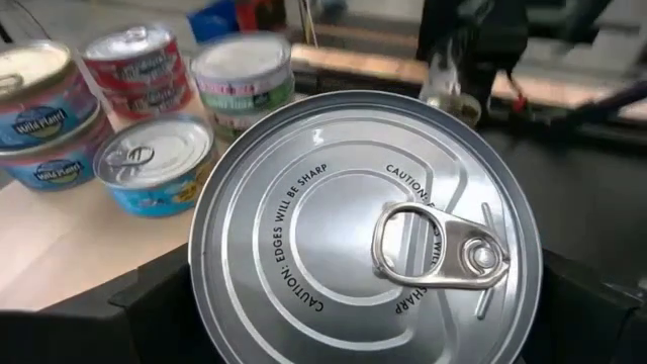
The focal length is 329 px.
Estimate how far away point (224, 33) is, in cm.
267.4
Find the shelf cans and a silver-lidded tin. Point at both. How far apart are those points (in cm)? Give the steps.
Shelf cans: pixel (152, 165), depth ≈ 22.2 cm
Silver-lidded tin: pixel (360, 238), depth ≈ 8.2 cm
Gap in the image plane ≈ 13.0 cm
Depth gap = 22.2 − 8.2 = 14.0 cm
Distance = √(gap in the image plane² + depth gap²) = √(13.0² + 14.0²) = 19.1 cm
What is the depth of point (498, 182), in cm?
8.6
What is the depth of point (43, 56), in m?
0.244
